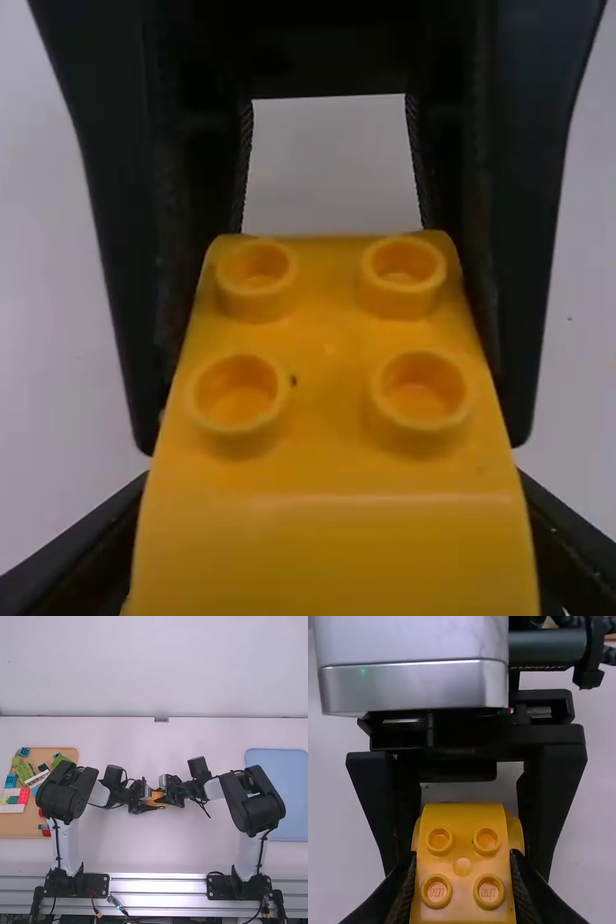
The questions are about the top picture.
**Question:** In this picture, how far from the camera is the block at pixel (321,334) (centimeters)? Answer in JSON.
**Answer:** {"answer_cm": 6.4}

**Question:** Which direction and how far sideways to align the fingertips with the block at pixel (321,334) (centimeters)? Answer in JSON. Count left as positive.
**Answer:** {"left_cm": 0.1}

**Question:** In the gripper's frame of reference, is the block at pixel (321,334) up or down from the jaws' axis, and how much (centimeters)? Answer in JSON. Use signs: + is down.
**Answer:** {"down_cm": -4.2}

